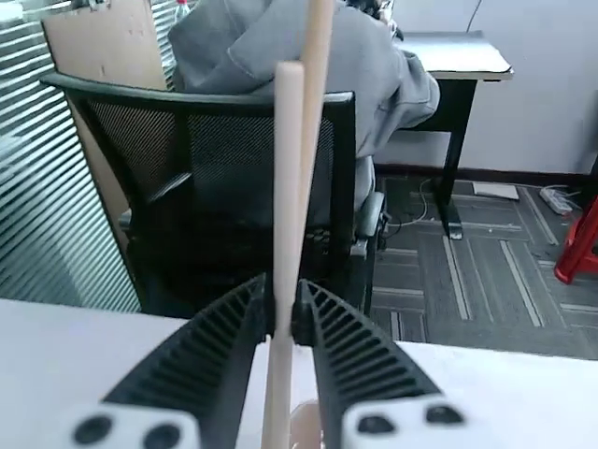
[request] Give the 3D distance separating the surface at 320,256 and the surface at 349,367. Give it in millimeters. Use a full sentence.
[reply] Measured point to point, the surface at 320,256 and the surface at 349,367 are 664 mm apart.
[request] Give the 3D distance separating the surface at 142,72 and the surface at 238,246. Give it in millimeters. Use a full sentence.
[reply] Measured point to point, the surface at 142,72 and the surface at 238,246 are 678 mm apart.
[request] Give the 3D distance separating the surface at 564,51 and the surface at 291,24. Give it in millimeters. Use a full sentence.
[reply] Measured point to point, the surface at 564,51 and the surface at 291,24 are 1590 mm apart.
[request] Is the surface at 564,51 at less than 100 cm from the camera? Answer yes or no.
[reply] no
